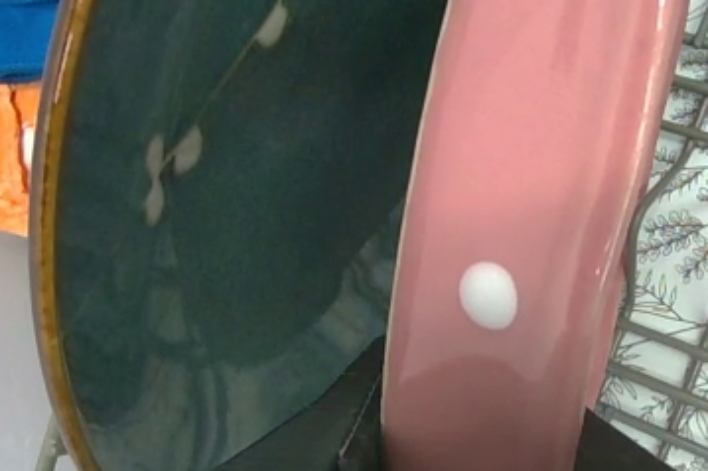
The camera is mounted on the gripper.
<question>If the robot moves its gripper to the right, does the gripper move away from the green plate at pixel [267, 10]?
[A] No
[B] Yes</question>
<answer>[B]</answer>
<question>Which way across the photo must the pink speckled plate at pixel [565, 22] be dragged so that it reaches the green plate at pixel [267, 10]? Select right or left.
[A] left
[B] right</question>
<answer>[A]</answer>
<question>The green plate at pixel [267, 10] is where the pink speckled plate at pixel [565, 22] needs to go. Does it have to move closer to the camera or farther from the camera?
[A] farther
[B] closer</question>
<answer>[A]</answer>
